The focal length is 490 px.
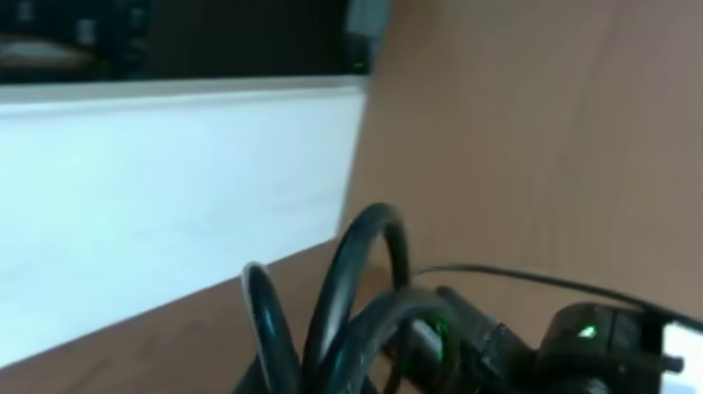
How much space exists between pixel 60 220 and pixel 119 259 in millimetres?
122

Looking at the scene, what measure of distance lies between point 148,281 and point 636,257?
0.80 meters

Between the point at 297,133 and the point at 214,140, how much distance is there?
0.20 meters

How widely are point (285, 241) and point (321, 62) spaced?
15.98 inches

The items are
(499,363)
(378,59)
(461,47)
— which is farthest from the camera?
(378,59)

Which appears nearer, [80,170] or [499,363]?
[499,363]

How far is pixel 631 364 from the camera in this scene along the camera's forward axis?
0.887 ft

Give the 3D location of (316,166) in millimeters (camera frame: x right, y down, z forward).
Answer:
(-76, -66, 1047)

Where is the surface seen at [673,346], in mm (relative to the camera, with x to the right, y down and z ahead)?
(177, 83, 284)

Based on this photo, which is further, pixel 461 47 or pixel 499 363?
pixel 461 47

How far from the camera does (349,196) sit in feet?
3.81

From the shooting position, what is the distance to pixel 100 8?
689mm

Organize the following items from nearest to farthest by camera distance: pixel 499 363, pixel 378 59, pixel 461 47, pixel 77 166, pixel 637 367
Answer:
1. pixel 637 367
2. pixel 499 363
3. pixel 77 166
4. pixel 461 47
5. pixel 378 59

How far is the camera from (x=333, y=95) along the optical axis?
3.313ft

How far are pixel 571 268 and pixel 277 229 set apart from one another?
553 millimetres

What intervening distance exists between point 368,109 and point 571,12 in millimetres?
433

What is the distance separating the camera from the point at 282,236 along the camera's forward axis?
103.2cm

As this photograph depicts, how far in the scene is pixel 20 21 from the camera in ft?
2.00

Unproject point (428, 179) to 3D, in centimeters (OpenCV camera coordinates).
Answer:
(15.6, -3.6, 103.5)

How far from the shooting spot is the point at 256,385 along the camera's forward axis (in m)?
0.07

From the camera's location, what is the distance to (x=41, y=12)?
62.9 cm

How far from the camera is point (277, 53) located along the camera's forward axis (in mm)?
984

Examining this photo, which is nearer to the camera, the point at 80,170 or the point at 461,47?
the point at 80,170
